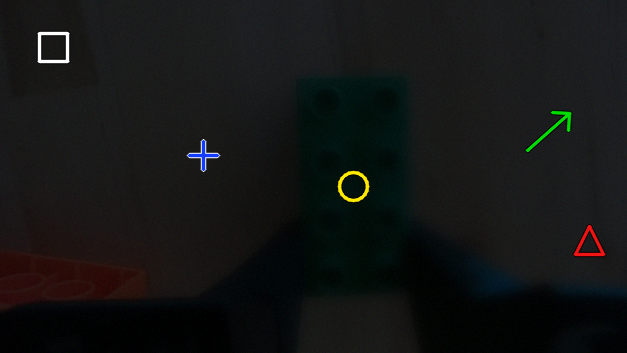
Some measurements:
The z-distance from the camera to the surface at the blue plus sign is 10.8 cm.
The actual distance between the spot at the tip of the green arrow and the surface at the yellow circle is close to 8.1 cm.
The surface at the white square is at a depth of 10.5 cm.
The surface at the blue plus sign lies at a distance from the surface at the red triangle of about 13.7 cm.
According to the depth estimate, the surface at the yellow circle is 8.7 cm from the camera.
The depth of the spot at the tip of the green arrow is 10.6 cm.
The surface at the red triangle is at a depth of 11.0 cm.
